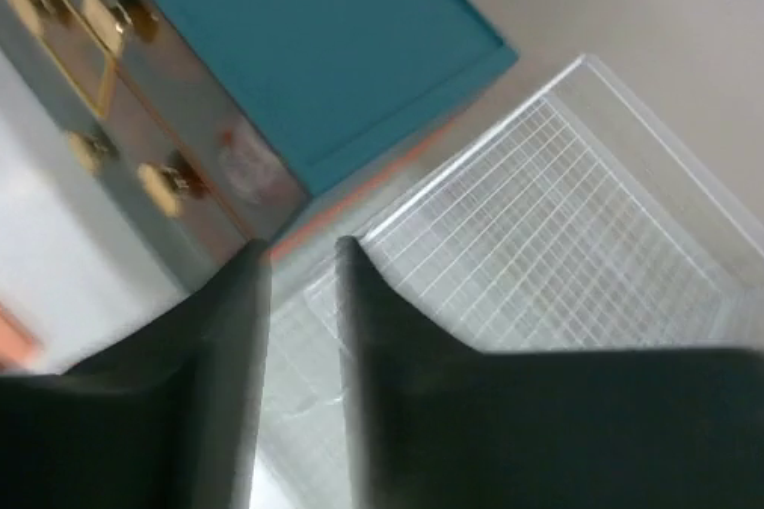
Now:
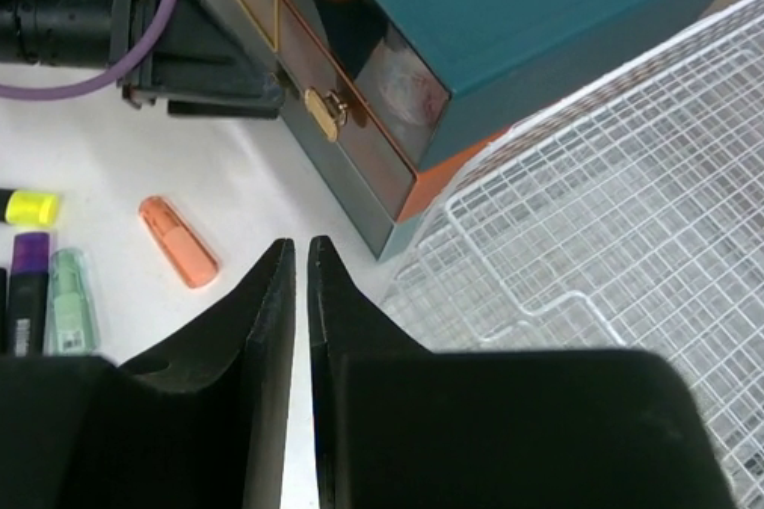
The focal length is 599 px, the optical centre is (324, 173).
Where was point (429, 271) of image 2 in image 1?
hidden
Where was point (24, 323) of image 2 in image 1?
out of view
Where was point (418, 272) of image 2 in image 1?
hidden
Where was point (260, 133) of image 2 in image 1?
[70, 194]
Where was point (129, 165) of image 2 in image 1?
out of view
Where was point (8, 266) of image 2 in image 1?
out of view
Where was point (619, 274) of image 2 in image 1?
hidden
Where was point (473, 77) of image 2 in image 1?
[326, 178]
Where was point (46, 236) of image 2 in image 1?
out of view
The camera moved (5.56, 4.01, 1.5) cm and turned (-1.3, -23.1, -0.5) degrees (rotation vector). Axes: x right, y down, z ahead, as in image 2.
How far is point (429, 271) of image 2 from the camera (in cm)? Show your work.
Match in image 1: hidden, so can't triangulate
Depth ~ 46.8 cm
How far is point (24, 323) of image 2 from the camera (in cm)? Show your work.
Match in image 1: out of view, so can't triangulate
Depth ~ 41.9 cm
